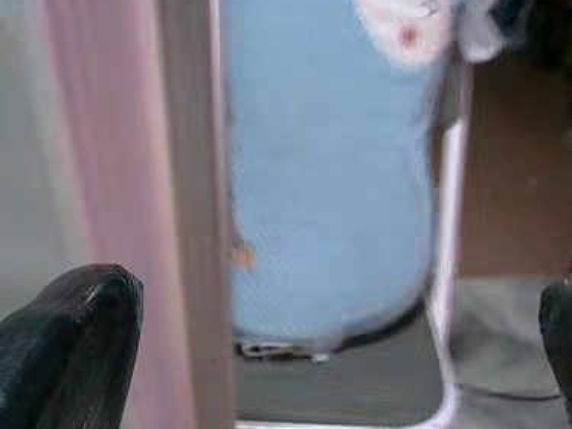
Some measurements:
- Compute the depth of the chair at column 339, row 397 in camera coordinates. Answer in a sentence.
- The depth at the chair at column 339, row 397 is 23.5 in.
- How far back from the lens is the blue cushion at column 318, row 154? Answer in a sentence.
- Measured from the camera, the blue cushion at column 318, row 154 is 25.0 in away.
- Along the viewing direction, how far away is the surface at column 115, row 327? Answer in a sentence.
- The camera sees the surface at column 115, row 327 at a depth of 3.4 in.
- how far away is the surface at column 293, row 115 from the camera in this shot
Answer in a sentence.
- By my estimate, the surface at column 293, row 115 is 24.9 in from the camera.
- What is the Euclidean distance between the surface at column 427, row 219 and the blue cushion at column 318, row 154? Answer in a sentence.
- A string stretched from the surface at column 427, row 219 to the blue cushion at column 318, row 154 would measure 5.3 in.
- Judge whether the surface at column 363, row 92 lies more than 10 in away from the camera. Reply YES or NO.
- YES
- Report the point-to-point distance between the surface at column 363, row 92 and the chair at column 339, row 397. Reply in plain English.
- Straight-line distance, the surface at column 363, row 92 to the chair at column 339, row 397: 12.2 in.
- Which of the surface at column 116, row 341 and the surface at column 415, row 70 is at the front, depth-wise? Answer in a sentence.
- Of the two, the surface at column 116, row 341 and the surface at column 415, row 70, the one nearest the camera is the surface at column 116, row 341.
